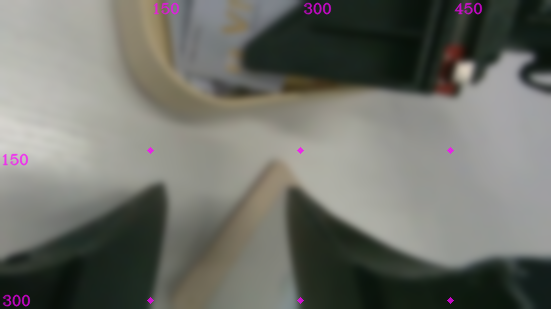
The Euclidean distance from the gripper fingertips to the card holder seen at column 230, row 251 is 7.1 cm.
